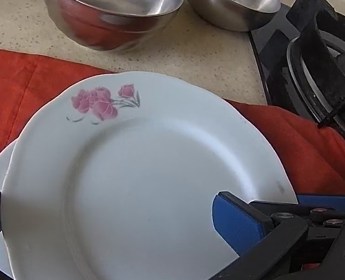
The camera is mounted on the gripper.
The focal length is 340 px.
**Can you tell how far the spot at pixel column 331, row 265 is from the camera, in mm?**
73 millimeters

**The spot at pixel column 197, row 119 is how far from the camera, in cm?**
20.4 centimeters

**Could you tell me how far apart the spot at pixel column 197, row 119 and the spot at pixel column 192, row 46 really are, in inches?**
5.5 inches

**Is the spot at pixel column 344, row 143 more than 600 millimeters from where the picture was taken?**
No

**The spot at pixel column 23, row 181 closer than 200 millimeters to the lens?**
Yes

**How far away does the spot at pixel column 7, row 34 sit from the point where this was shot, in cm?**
24.3 centimeters

